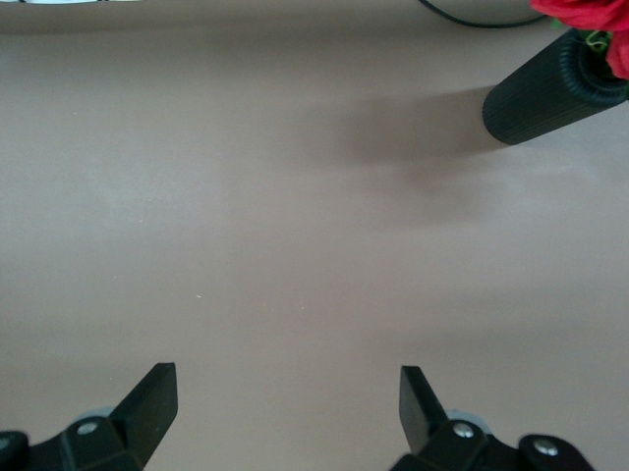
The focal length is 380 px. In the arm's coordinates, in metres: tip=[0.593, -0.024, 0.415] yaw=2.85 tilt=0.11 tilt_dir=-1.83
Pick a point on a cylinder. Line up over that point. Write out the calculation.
Cylinder: pixel (549, 93)
Where the gripper would land: (308, 276)
Error right in the image: about 0.274 m
Error up in the image: about 0.216 m
Image right, in the arm's axes = (cos(yaw), sin(yaw)) = (cos(2.85), sin(2.85)) = (-0.958, 0.287)
Image up, in the arm's axes = (-sin(yaw), cos(yaw)) = (-0.287, -0.958)
Move = error right * image right + error up * image up = 0.274 * (-0.958, 0.287) + 0.216 * (-0.287, -0.958) = (-0.324, -0.128) m
Target = tip + move = (0.593, -0.024) + (-0.324, -0.128) = (0.269, -0.152) m
Distance to move = sqrt((-0.324)^2 + (-0.128)^2) = 0.348 m
Lined up to begin with (within 0.02 m)? 0.348 >= 0.02, so no
